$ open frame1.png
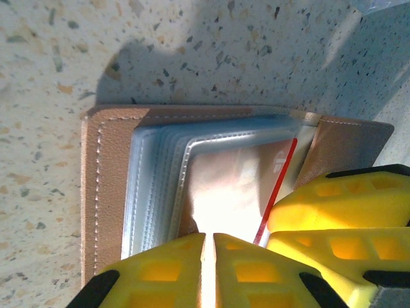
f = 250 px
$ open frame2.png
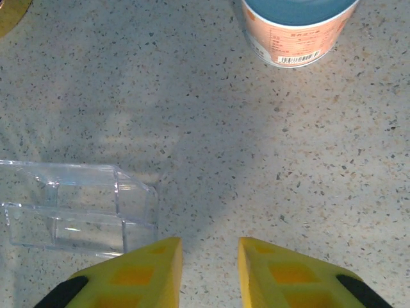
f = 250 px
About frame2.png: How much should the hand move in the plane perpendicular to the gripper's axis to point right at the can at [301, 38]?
5.6 centimetres to the right and 6.9 centimetres up, roughly.

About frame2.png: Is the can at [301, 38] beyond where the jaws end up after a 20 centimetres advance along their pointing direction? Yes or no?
No.

